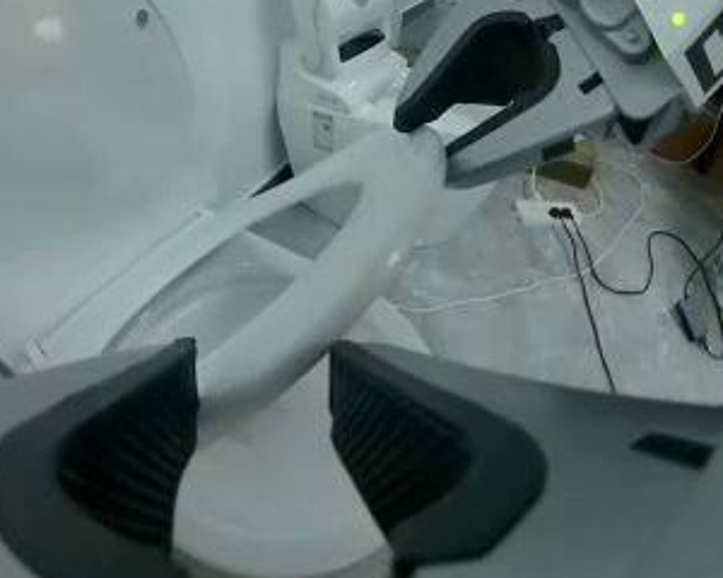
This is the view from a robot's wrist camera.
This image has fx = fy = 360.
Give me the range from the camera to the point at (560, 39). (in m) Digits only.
0.148
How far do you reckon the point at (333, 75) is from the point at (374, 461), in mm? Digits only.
846
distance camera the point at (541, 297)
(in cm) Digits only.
100.7
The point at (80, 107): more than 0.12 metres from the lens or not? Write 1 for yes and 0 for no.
1
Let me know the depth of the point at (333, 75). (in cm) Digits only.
75.2
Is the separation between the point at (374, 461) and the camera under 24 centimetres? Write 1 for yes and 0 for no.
1
